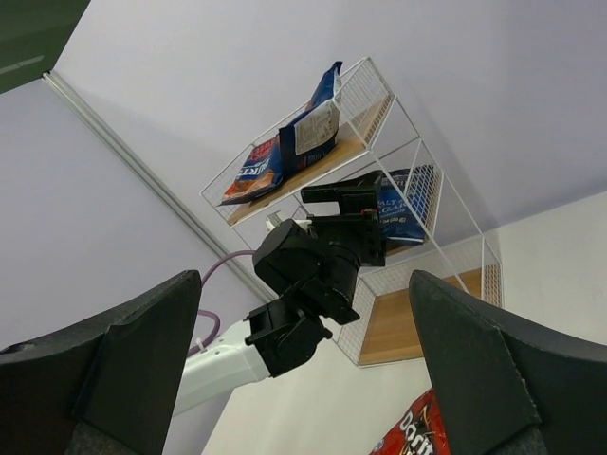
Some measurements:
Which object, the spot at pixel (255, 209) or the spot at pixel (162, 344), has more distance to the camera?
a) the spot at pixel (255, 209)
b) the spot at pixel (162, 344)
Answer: a) the spot at pixel (255, 209)
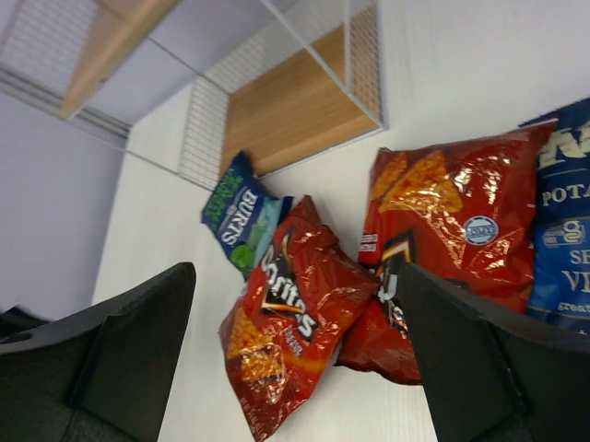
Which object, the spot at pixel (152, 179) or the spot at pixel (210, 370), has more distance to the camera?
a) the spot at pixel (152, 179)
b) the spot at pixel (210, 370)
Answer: a) the spot at pixel (152, 179)
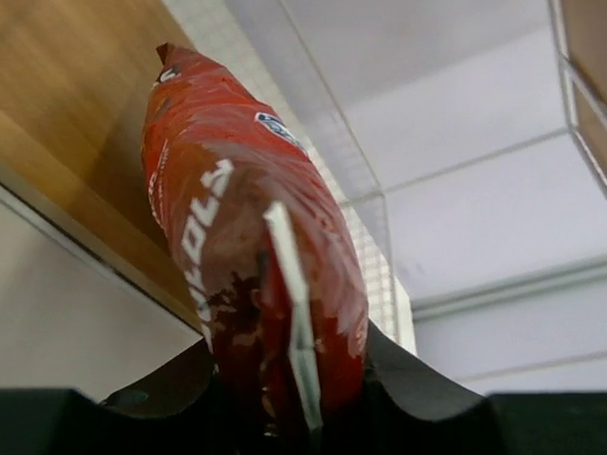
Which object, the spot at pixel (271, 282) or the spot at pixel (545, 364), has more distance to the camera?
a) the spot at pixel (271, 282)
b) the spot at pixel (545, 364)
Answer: b) the spot at pixel (545, 364)
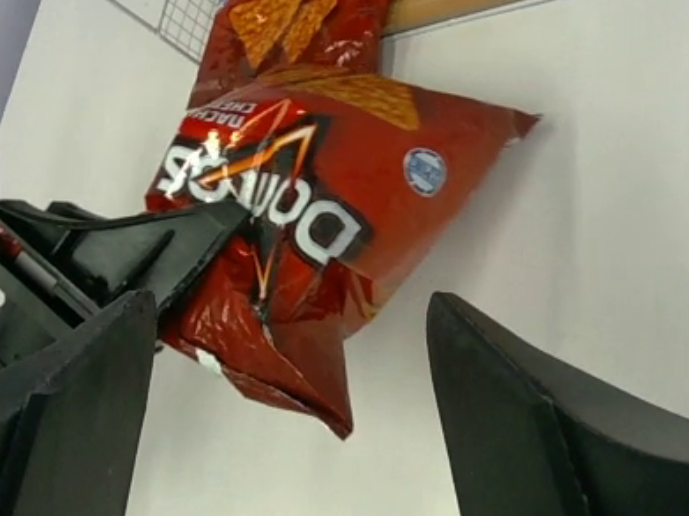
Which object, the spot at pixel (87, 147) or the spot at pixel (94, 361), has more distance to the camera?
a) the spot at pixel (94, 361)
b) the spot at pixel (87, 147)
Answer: b) the spot at pixel (87, 147)
